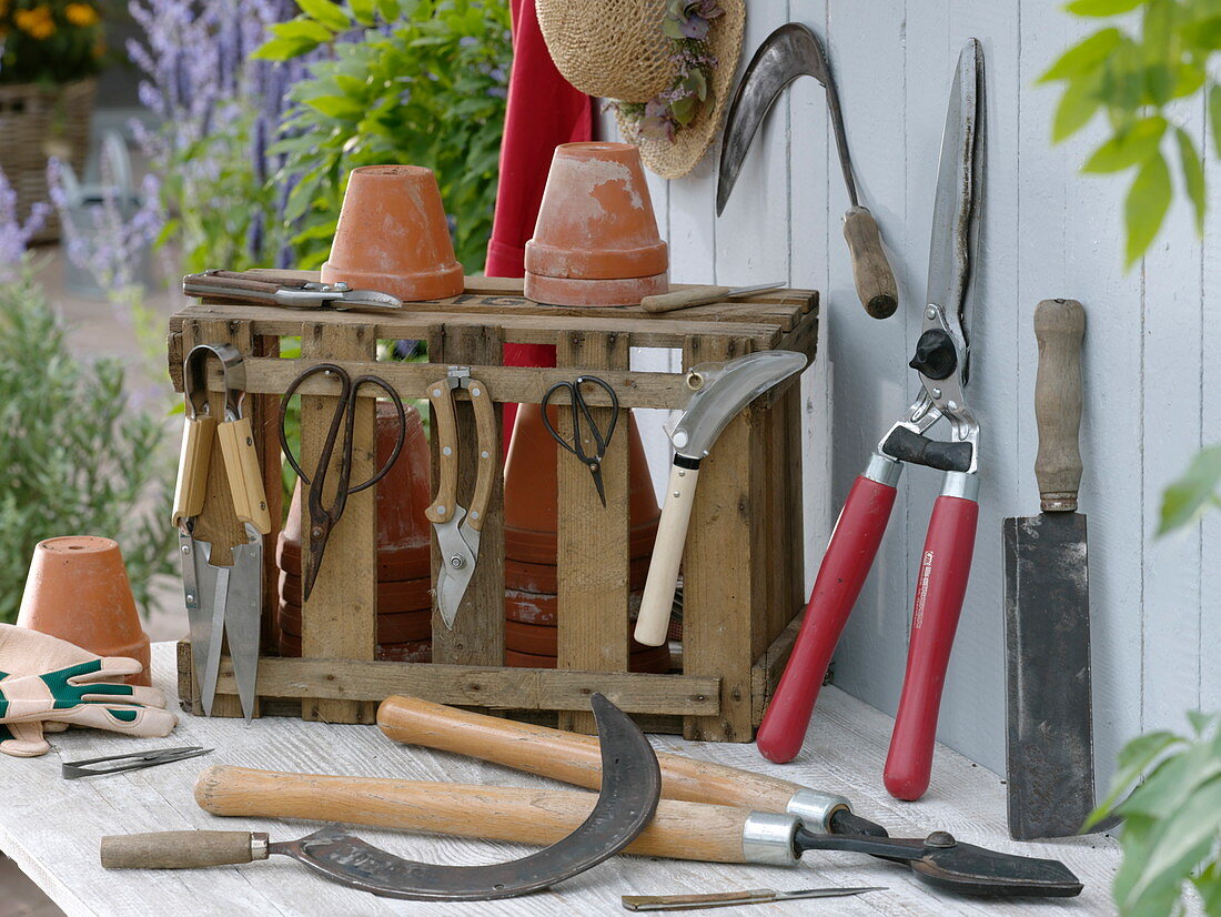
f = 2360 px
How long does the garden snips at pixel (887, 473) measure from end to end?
0.54 m

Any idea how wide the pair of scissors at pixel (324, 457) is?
0.09 m

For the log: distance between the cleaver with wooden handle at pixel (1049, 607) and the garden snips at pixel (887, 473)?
0.17 m

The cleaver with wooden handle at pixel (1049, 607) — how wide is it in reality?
0.06 m

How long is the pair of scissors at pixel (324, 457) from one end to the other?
0.18 m

